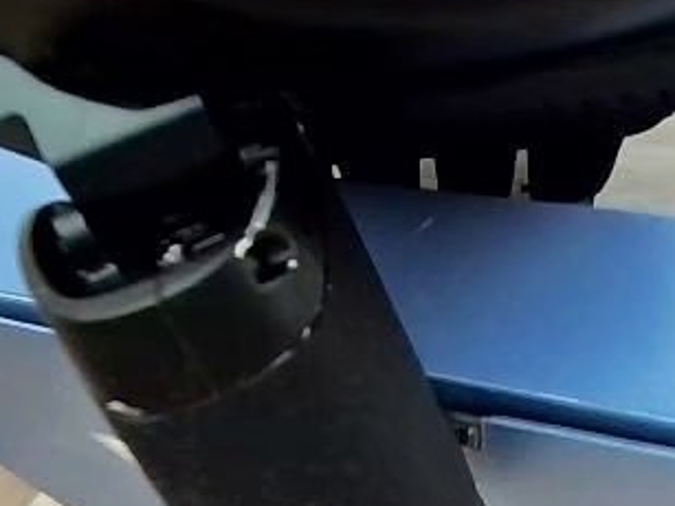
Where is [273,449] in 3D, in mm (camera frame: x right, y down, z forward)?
(-5, 17, 56)

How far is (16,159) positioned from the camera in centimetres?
10.2

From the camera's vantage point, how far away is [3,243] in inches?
3.78

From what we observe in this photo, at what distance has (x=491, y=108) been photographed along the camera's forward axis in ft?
0.222

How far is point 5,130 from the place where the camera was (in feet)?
0.198

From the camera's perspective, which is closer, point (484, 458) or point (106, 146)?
point (106, 146)

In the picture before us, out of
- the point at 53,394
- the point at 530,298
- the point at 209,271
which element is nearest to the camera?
the point at 209,271

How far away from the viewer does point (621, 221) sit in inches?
3.14

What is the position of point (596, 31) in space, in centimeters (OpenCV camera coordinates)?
(2.2, -1.8, 5.6)

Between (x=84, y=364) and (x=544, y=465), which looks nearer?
(x=84, y=364)

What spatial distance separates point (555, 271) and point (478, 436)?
0.022m

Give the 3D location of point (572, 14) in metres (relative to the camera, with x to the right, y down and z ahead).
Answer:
(0.019, -0.019, 0.055)

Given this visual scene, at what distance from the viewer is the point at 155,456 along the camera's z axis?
0.188ft

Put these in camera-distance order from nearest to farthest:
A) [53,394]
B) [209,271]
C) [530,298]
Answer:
[209,271]
[530,298]
[53,394]

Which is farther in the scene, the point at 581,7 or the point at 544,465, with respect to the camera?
the point at 544,465

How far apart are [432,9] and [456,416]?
1.73 inches

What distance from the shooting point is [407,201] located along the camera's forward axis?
90 mm

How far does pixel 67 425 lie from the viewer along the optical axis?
14.7cm

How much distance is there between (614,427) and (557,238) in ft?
0.079

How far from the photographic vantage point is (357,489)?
58 mm

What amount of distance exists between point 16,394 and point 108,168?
8.8cm
